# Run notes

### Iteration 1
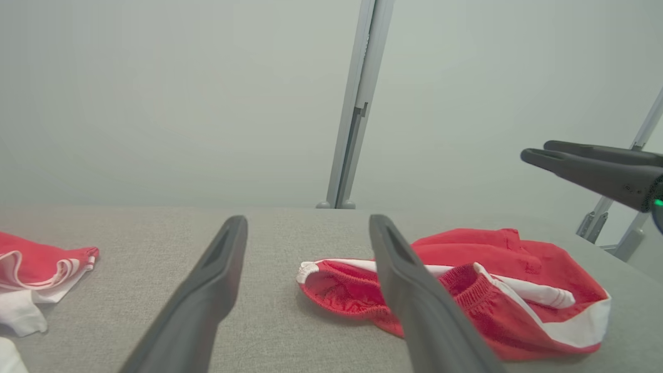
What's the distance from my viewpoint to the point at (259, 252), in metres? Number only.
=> 0.360

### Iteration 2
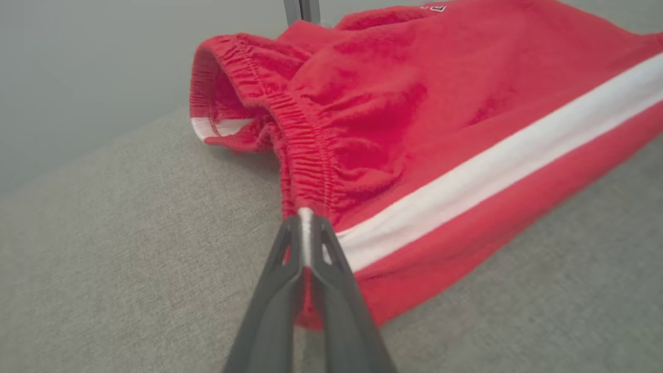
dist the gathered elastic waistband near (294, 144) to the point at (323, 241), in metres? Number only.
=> 0.053
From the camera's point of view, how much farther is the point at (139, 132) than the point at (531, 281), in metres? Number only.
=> 0.109
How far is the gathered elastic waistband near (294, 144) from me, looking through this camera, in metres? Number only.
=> 0.130
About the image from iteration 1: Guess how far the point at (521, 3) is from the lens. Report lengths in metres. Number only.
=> 0.693
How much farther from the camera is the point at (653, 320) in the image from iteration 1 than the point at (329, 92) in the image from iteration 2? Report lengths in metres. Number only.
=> 0.220
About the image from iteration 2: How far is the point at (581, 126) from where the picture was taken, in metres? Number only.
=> 0.142
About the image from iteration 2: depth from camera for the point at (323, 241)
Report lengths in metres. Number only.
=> 0.090
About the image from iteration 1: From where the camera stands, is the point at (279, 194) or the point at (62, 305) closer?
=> point at (62, 305)
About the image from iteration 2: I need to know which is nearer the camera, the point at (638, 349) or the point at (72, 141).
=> point at (638, 349)
